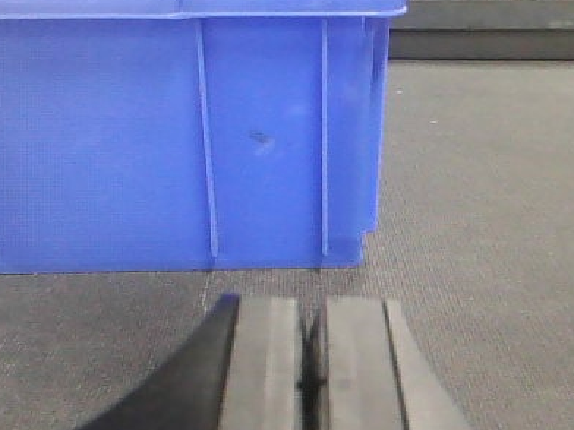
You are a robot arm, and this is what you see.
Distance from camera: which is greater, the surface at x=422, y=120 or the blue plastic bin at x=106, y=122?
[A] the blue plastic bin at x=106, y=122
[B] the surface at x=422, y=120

B

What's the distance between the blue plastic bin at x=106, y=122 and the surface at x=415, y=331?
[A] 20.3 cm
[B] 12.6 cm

A

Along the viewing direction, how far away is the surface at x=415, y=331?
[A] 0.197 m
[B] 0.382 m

B

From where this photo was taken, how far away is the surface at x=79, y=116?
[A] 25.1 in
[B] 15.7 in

B

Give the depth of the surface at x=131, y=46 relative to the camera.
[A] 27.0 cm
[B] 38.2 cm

B

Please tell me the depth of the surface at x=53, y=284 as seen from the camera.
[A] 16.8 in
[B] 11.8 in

A

